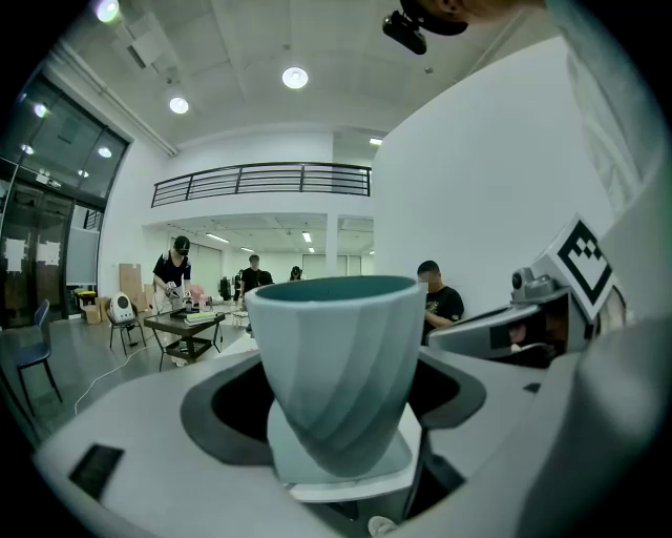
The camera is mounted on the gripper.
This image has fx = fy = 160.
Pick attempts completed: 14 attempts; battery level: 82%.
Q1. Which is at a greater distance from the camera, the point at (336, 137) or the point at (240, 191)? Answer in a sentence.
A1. The point at (336, 137) is the farther one.

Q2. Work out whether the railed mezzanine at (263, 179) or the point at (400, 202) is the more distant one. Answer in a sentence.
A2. The more distant is the railed mezzanine at (263, 179).

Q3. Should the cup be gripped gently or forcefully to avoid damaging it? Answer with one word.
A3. Gently

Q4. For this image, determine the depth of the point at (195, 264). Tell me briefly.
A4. 494 cm.

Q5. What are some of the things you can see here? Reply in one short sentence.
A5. There is a ridged cup, a few people, some chairs, a dark table and a black-and-white square marker.

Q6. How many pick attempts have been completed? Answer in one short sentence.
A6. 14 pick attempts have been completed.

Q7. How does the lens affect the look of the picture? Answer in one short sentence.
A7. The wide fisheye lens bends straight lines and leaves the corners dark.

